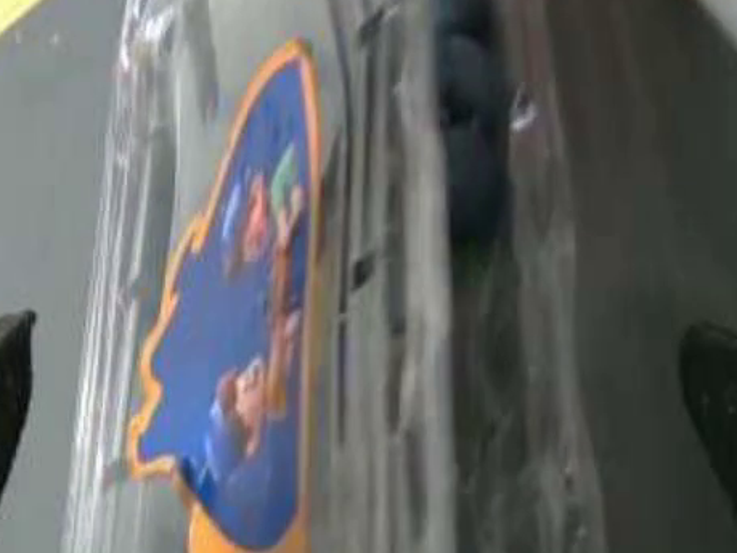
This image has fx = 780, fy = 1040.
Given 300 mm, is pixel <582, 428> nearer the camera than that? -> Yes
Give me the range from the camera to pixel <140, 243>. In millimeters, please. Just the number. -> 234
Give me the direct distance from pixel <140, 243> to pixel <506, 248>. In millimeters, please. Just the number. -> 117
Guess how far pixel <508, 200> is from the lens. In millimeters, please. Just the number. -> 178
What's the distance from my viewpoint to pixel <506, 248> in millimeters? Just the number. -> 173
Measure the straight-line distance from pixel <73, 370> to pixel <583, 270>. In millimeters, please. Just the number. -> 149
